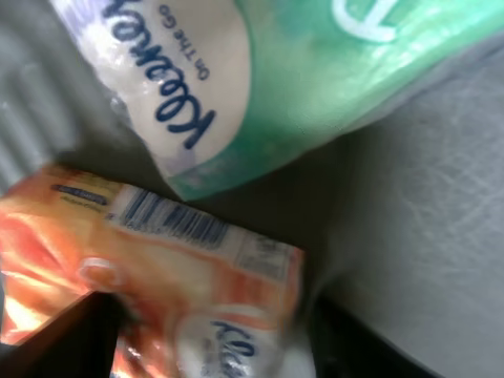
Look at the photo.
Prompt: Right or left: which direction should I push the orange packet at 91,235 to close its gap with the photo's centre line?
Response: right

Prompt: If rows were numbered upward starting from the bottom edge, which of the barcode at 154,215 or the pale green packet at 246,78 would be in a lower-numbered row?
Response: the barcode

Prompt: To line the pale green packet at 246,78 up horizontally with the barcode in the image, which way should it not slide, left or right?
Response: right

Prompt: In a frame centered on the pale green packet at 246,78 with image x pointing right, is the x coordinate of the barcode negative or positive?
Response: negative

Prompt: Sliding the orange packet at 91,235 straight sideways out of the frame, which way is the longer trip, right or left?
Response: right

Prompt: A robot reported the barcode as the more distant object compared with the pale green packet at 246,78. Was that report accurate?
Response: yes

